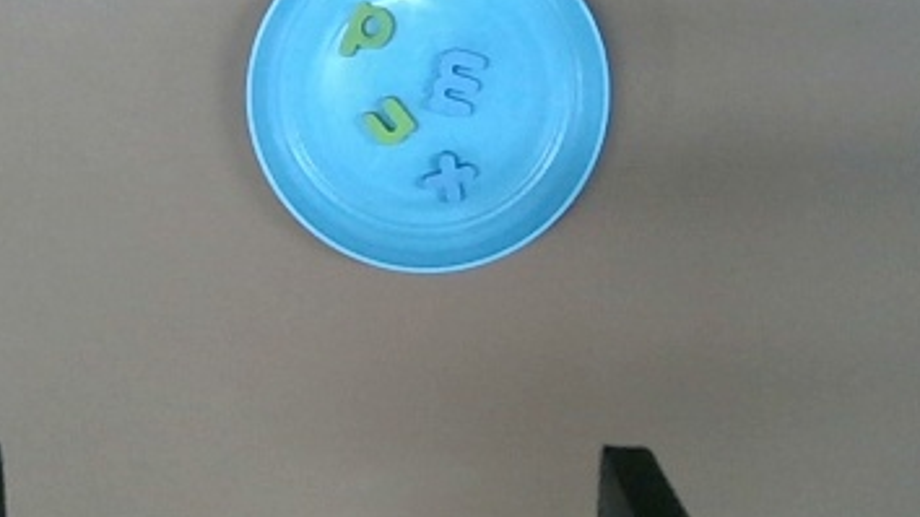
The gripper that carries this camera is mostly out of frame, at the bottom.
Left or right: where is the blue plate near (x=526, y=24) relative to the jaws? right
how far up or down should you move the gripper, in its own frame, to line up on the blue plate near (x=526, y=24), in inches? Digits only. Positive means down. -3.2
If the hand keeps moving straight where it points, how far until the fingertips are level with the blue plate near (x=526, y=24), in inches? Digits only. 16.2
